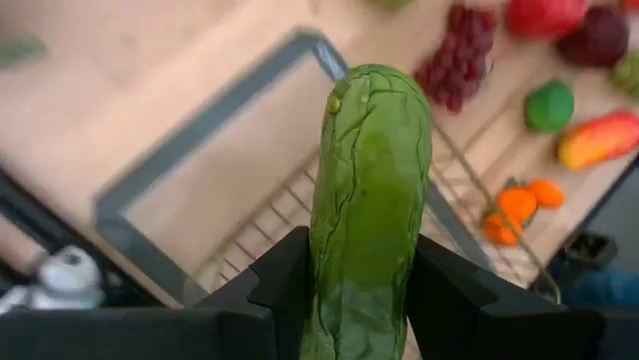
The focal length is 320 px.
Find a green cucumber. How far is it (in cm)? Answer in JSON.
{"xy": [369, 190], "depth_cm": 7.7}
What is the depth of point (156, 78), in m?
0.296
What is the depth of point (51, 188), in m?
0.277
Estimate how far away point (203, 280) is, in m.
0.323
